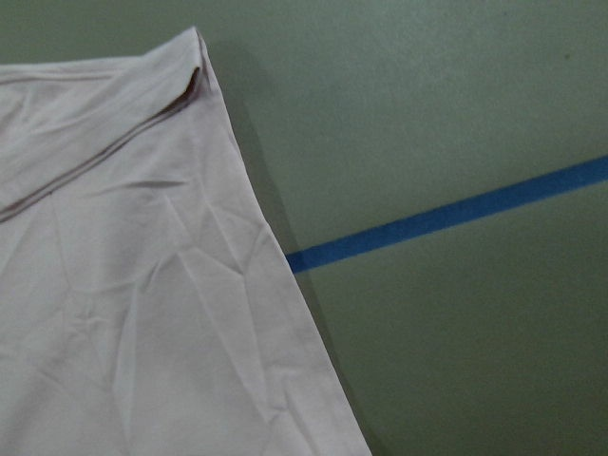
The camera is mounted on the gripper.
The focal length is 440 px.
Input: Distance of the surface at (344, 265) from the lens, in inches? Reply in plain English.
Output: The distance from the camera to the surface at (344, 265) is 8.0in.
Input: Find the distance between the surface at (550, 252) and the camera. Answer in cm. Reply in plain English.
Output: The surface at (550, 252) lies at roughly 18.4cm from the camera.
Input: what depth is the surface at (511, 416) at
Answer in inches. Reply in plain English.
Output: The surface at (511, 416) has a depth from the camera of 7.1in.
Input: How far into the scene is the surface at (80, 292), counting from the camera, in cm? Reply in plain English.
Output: From the viewpoint of this photo, the surface at (80, 292) is 23.1cm away.
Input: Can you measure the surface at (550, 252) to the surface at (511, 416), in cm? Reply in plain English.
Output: The real-world distance between the surface at (550, 252) and the surface at (511, 416) is approximately 7.0cm.
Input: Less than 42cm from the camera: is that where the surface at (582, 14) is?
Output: yes
